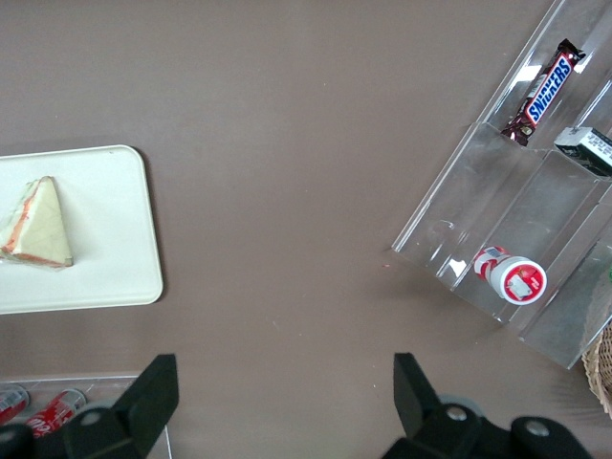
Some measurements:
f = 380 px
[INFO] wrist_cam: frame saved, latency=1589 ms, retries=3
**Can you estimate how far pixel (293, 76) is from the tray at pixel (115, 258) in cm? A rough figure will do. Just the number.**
41

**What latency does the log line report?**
1589 ms

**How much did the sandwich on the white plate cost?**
I can't tell the sandwich's price from the photo.

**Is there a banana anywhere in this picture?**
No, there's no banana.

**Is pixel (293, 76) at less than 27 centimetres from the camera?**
no

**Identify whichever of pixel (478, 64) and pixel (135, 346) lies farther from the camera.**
pixel (135, 346)

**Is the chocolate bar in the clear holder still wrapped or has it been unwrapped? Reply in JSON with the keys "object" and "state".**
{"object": "chocolate bar", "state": "wrapped"}

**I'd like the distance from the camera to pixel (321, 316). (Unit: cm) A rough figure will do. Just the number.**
62

